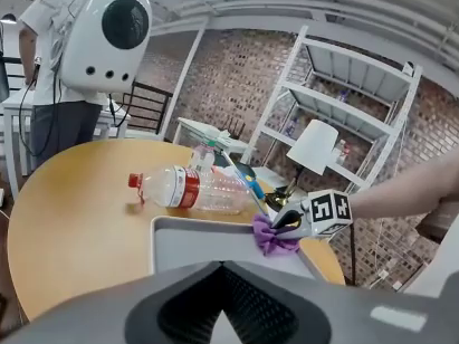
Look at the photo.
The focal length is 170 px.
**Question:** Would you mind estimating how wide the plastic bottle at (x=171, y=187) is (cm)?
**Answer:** 9.2cm.

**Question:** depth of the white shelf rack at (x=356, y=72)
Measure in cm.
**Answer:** 100.8cm.

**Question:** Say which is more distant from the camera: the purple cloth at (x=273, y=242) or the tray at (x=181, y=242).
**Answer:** The purple cloth.

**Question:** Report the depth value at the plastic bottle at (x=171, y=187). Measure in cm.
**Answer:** 37.0cm.

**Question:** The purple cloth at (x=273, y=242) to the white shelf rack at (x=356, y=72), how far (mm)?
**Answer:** 1586mm.

